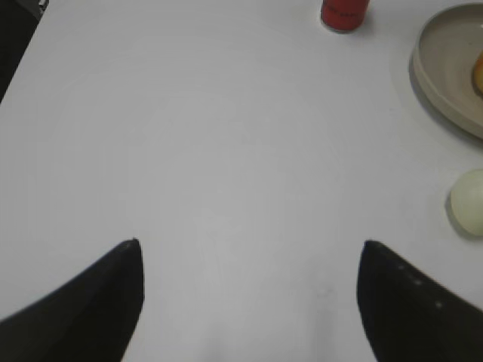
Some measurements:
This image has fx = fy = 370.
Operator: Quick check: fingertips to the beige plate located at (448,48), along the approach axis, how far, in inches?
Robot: Counting only the direction the gripper points, the beige plate located at (448,48) is ahead of the jaw tips by 13.8 in.
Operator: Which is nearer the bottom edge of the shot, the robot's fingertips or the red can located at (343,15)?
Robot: The robot's fingertips are closer to the bottom edge than the red can located at (343,15).
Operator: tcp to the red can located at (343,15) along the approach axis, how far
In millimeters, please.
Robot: The along-axis distance from the fingertips to the red can located at (343,15) works out to 374 mm.
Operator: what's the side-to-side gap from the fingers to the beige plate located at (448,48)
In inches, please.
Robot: The lateral move that lines the hand up with the beige plate located at (448,48) is 9.1 in to the right.
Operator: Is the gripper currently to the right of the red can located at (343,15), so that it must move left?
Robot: no
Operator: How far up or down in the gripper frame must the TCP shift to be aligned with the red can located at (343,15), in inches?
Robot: The up/down move of the end effector in its own frame that lines it up with the red can located at (343,15) is 3.5 in up.
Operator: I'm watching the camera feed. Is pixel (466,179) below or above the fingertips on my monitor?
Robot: Pixel (466,179) appears above the fingertips in the image.
